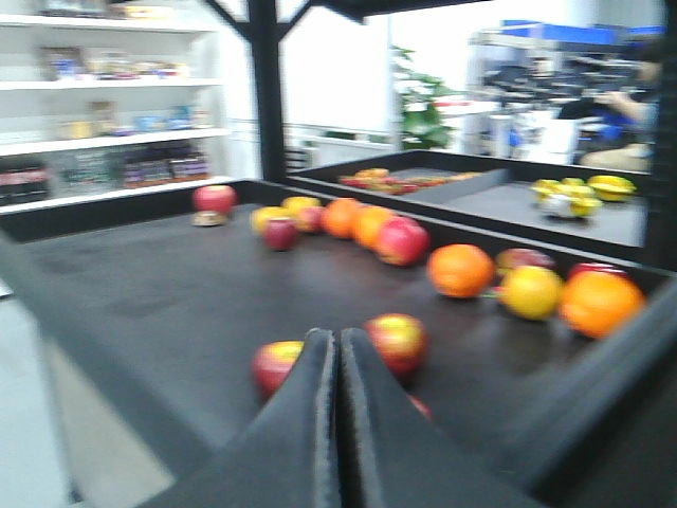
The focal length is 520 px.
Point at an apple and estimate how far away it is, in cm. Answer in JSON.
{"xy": [398, 336], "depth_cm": 58.3}
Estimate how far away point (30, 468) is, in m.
1.464
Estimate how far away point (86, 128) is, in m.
2.874
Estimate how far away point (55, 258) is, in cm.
107.2
